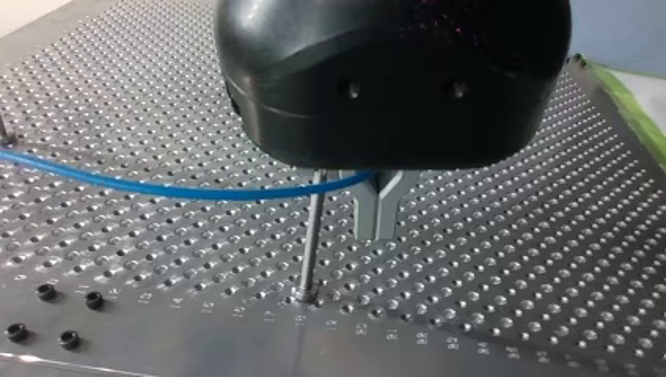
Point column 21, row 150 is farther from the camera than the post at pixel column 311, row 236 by 11.6 cm.
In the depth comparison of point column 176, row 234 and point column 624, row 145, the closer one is point column 176, row 234.
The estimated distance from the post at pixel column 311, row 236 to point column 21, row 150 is 28.8 cm.
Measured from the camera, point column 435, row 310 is 33.2 cm away.
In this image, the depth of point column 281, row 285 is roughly 33.3 cm.
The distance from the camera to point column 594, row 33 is 84.9 cm.
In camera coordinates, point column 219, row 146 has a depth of 45.9 cm.
